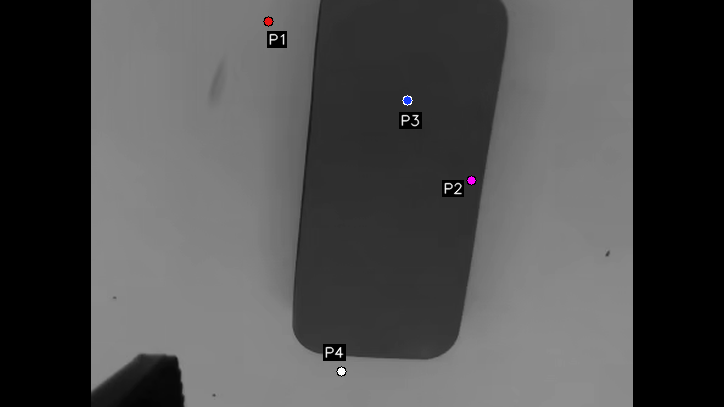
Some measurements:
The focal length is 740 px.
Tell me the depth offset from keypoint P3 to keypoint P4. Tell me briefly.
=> Looks like 3.7 centimeters.
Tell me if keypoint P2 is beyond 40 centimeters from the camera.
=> No.
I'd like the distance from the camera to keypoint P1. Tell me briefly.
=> It's about 19.8 centimeters away.
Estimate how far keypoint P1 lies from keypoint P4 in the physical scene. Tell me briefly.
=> Looks like 10.6 centimeters.
